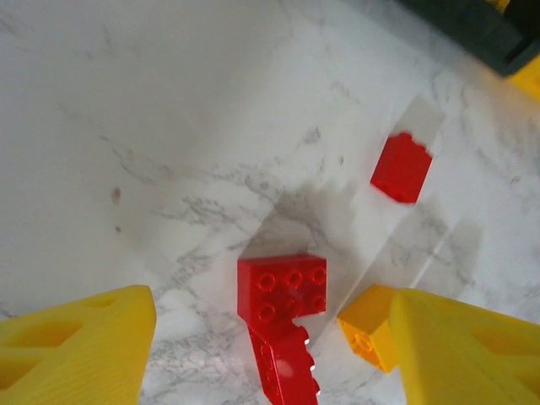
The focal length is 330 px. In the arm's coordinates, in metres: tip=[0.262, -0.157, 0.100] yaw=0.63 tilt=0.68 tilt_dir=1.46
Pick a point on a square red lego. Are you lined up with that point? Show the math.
Square red lego: pixel (281, 286)
Spot straight below the gripper: (191, 252)
Error right in the picture ≈ 0.041 m
Error up in the picture ≈ -0.018 m
Picture right, in the arm's axes = (cos(yaw), sin(yaw)) = (cos(0.63), sin(0.63)) = (0.808, 0.589)
Picture up, in the arm's axes = (-sin(yaw), cos(yaw)) = (-0.589, 0.808)
Move = error right * picture right + error up * picture up = 0.041 * (0.808, 0.589) + (-0.018) * (-0.589, 0.808) = (0.044, 0.010) m
Goal = tip + move = (0.262, -0.157) + (0.044, 0.010) = (0.306, -0.147) m
Distance to move = sqrt(0.044^2 + 0.010^2) = 0.045 m
Lined up (within 0.02 m)? 0.045 >= 0.02, so no
